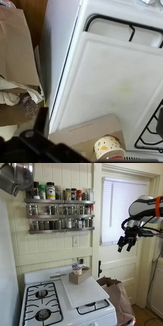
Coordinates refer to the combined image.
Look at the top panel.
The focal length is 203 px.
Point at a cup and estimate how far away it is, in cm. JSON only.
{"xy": [107, 145], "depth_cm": 55.8}
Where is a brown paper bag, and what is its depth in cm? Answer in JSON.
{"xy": [2, 42], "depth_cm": 67.5}
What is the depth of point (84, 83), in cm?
55.2
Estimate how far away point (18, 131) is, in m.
0.854
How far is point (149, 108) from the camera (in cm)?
65.0
